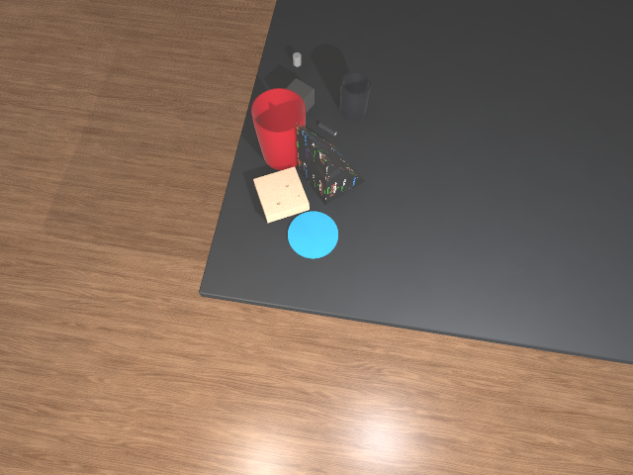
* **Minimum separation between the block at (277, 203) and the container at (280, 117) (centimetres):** 1.2
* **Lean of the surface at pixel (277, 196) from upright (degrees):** 90
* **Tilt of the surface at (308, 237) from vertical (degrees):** 90
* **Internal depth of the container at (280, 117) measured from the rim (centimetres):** 14.3
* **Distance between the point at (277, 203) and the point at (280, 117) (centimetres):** 18.5
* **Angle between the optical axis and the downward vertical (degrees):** 23
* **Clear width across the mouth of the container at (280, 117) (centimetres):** 9.8
